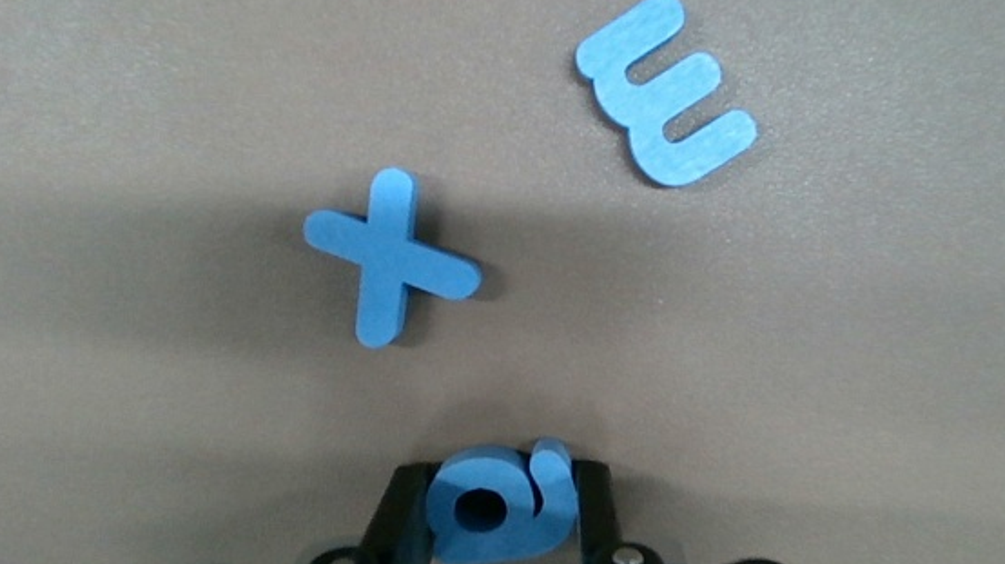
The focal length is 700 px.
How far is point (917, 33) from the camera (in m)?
0.144
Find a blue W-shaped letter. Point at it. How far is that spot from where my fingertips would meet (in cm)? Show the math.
Where the fingertips would meet: at (501, 503), depth ≈ 16.4 cm
Blue W-shaped letter: at (646, 107), depth ≈ 14.2 cm
Ahead = object depth − fingertip depth = 14.2 − 16.4 = -2.2 cm
Right of the fingertips ≈ 3.1 cm
Down from the fingertips ≈ -8.8 cm
Distance = √(ahead² + right² + down²) = √((-2.2)² + 3.1² + (-8.8)²) = 9.6 cm
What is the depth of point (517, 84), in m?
0.148
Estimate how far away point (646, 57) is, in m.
0.145
